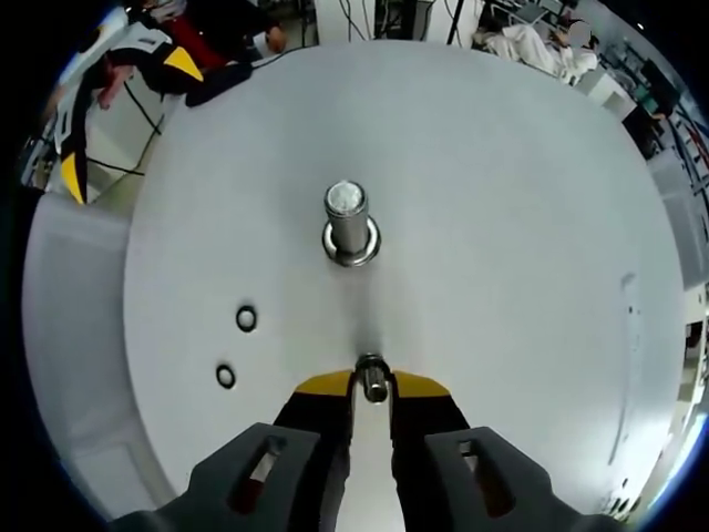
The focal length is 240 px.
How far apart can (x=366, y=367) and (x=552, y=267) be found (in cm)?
17.6

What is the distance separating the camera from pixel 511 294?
153 mm

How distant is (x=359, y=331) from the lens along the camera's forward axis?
14.9 centimetres

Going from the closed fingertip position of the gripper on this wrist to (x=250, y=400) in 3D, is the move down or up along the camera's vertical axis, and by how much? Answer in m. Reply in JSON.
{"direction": "down", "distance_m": 0.032}

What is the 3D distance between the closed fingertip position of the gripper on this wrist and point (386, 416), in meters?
0.039

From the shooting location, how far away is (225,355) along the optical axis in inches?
5.69

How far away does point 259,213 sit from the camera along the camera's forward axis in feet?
0.554

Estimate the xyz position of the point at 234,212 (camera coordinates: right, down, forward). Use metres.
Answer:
(-0.107, -0.049, 0.170)

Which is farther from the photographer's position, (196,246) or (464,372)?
(196,246)

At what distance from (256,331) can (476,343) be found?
6.08 inches

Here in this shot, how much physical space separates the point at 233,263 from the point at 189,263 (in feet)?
0.159

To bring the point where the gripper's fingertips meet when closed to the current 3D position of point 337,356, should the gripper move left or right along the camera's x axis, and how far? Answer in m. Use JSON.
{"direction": "left", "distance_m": 0.021}

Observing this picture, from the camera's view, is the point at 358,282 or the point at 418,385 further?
the point at 358,282

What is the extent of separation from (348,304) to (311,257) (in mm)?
41

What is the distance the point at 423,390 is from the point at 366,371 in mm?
48

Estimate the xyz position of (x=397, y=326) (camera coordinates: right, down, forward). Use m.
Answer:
(0.022, 0.036, 0.149)

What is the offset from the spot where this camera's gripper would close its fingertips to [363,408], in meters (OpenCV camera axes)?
(-0.004, 0.029, 0.011)

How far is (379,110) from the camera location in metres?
0.194

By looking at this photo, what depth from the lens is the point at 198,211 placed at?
171 millimetres

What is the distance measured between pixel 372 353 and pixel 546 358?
0.481 feet

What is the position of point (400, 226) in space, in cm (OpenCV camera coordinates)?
(2.7, -3.2, 16.5)

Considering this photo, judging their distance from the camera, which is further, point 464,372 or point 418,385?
point 464,372

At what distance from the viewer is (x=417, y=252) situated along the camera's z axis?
160 millimetres

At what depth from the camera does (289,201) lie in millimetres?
170

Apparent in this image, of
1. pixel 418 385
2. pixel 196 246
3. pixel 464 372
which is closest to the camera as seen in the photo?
pixel 418 385

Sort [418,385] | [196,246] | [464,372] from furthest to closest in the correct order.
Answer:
[196,246] > [464,372] > [418,385]

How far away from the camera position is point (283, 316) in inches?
5.95
